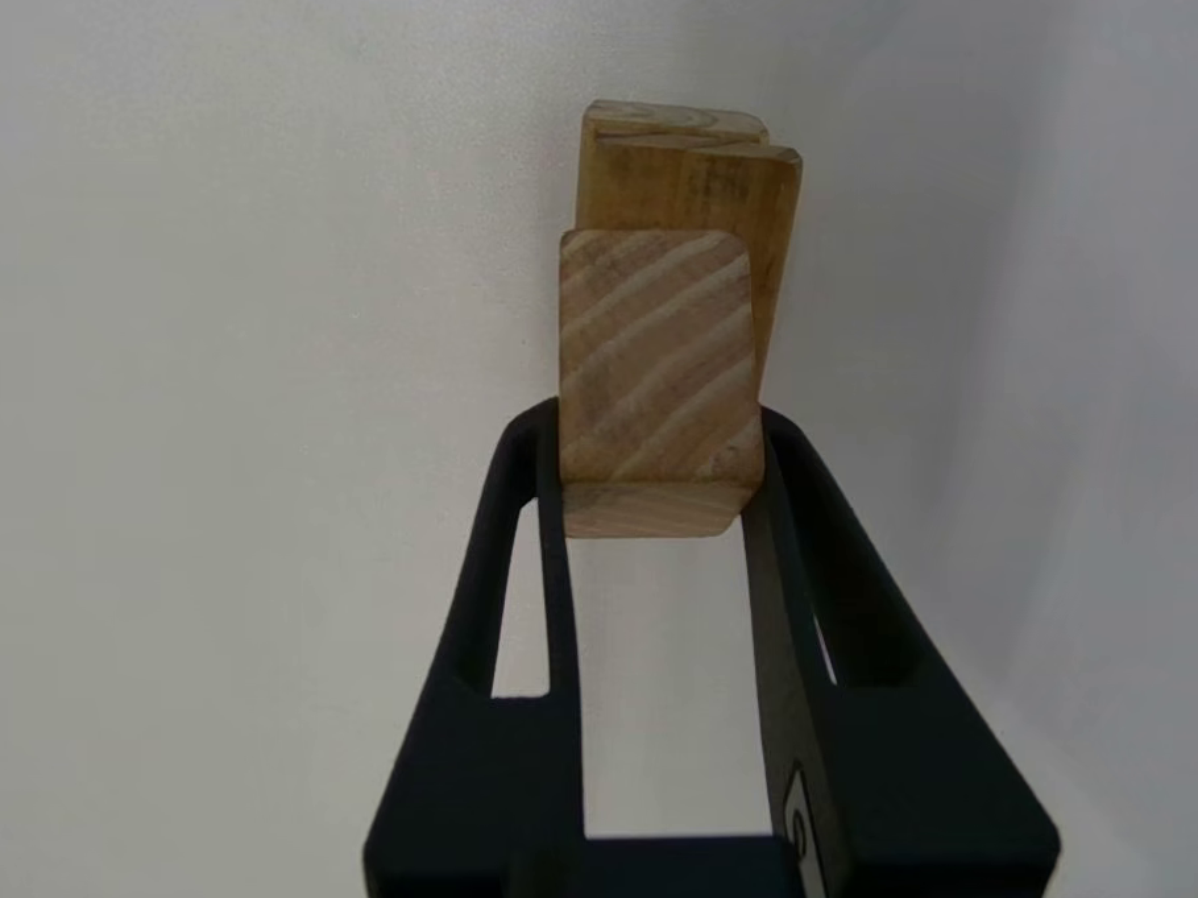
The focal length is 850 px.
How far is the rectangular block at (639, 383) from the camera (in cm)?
11.0
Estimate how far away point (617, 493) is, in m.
0.11
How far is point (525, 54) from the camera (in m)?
0.15
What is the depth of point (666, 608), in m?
0.20
